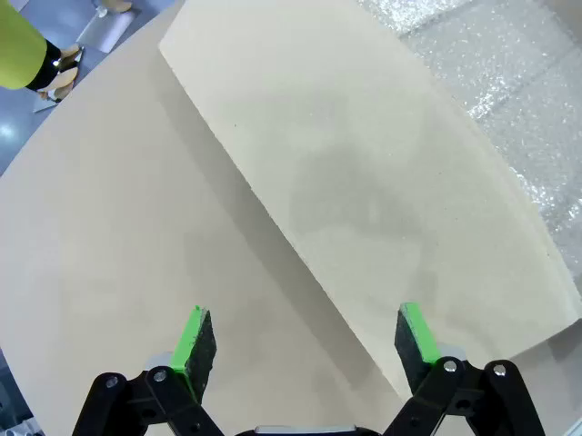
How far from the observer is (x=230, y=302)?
24.6 cm

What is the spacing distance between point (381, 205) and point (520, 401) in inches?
4.78

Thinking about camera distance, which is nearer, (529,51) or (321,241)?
(321,241)

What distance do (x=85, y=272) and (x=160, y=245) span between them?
0.09 metres

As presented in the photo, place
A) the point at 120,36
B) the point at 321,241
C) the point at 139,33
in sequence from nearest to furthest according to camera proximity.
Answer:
the point at 321,241, the point at 139,33, the point at 120,36

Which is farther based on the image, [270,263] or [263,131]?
[270,263]

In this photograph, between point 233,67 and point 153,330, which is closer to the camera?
point 233,67

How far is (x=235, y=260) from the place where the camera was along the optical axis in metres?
0.25

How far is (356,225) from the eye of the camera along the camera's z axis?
182mm

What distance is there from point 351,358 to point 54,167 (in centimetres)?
34.6

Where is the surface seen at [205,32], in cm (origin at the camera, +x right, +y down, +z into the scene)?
(-6.3, -14.3, 21.3)

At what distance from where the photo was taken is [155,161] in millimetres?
268

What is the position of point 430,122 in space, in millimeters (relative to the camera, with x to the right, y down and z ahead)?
(69, -50, 148)

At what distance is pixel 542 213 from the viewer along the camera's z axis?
207 millimetres

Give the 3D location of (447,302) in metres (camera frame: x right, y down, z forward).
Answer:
(0.085, 0.043, 0.161)

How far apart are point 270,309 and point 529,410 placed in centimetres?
19.5

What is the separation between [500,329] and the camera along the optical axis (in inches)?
5.74

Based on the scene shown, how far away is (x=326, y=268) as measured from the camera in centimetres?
19.9

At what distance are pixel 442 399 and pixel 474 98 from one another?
0.771 feet

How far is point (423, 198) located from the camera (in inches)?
6.24

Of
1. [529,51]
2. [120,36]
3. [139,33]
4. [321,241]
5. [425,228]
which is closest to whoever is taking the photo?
[425,228]

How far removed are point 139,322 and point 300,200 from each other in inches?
7.02

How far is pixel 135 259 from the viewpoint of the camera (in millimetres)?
261
